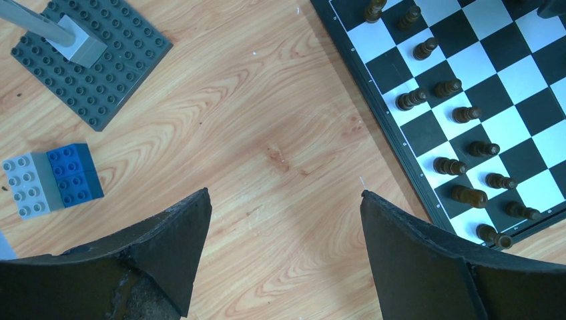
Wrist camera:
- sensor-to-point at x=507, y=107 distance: 278 mm.
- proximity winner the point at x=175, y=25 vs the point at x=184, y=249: The point at x=184, y=249.
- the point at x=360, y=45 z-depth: 284 mm.
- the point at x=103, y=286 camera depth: 61 mm.
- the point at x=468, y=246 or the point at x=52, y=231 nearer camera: The point at x=468, y=246.
